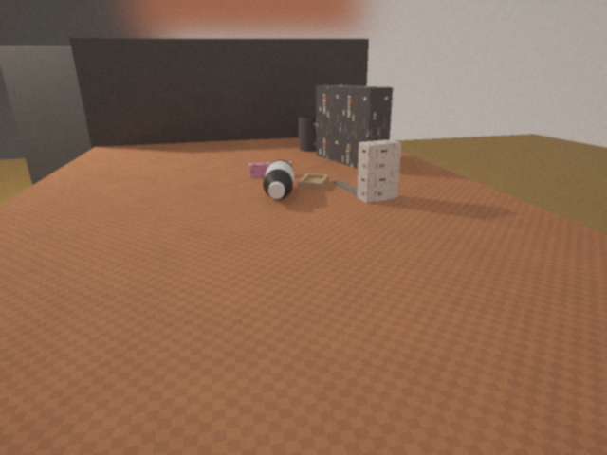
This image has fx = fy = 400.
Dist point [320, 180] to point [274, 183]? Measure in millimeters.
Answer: 188
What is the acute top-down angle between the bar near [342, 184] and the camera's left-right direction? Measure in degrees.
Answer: 70
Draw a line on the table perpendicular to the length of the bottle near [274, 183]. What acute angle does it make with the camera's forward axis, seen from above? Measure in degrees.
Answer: 90
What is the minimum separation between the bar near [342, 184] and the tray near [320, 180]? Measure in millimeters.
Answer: 10
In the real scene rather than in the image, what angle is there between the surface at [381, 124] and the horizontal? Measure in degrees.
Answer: 90
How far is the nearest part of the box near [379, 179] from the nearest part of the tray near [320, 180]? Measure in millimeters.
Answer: 92
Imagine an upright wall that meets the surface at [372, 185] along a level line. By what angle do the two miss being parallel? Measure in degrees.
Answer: 0
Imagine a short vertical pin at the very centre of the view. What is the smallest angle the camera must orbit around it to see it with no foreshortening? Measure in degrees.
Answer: 21
